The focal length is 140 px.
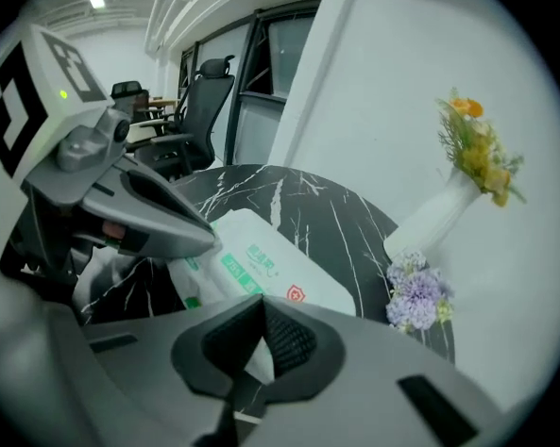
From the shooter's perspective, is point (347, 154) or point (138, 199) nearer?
point (138, 199)

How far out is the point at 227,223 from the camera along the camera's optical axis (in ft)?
0.487

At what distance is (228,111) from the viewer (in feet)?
4.122

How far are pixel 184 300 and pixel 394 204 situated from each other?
0.628 metres

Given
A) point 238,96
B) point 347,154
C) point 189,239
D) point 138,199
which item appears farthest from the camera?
point 238,96

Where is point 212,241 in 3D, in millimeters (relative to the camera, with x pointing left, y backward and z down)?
(61, -121, 17)

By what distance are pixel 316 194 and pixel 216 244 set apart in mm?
313

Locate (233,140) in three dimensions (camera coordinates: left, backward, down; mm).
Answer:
(500, -1416, -930)

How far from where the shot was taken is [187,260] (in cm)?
10.3

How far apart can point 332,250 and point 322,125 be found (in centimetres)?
54.9

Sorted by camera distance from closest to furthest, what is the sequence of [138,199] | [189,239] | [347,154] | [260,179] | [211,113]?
[138,199], [189,239], [260,179], [347,154], [211,113]

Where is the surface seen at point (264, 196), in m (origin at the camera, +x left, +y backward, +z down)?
(0.031, -0.290, -0.056)

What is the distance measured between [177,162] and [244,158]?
838 millimetres

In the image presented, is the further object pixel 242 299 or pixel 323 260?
pixel 323 260

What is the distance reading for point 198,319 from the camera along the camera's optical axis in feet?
0.199

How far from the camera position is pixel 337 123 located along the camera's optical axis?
488mm

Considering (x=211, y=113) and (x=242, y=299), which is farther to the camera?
(x=211, y=113)

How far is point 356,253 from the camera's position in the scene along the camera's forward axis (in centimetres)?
26.1

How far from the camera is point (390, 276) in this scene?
226 mm

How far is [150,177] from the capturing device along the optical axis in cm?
8.6

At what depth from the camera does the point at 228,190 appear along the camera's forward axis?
0.880 ft

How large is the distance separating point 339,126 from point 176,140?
0.787 metres

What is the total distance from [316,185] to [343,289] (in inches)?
13.49
